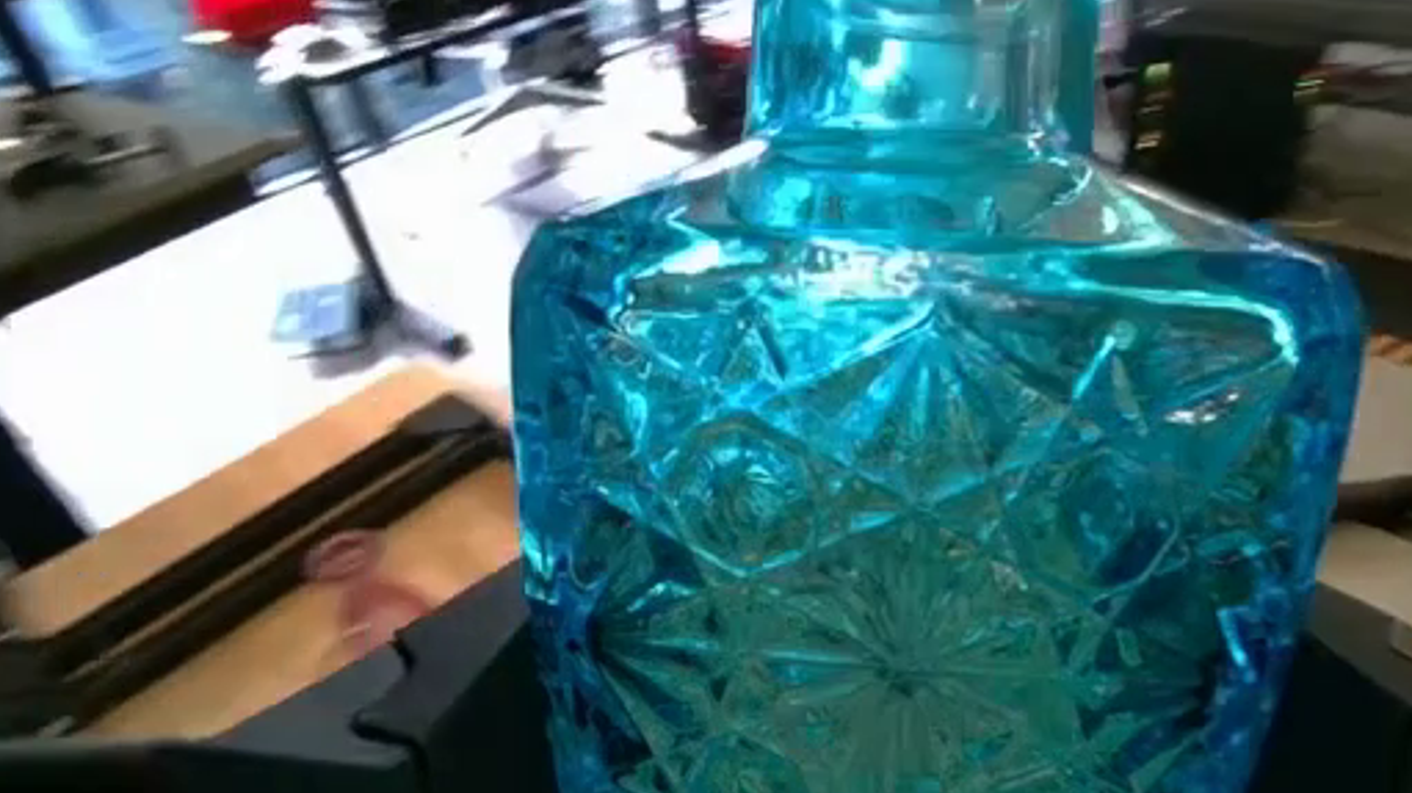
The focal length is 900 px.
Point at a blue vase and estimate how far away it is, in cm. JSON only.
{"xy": [938, 388], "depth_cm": 6.8}
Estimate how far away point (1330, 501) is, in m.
0.071
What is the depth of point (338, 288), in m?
2.693
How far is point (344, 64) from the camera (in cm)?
205.9
